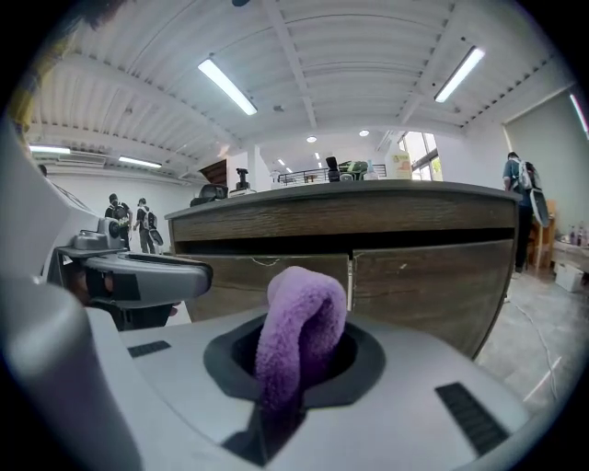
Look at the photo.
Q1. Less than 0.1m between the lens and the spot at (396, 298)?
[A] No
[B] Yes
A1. [A]

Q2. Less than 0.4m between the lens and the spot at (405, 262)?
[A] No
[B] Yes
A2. [B]

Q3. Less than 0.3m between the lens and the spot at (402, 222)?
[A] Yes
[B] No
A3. [A]

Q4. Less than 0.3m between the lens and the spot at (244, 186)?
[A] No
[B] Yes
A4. [A]

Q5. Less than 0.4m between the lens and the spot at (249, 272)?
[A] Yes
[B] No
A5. [A]

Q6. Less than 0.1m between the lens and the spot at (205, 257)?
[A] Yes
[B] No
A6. [B]

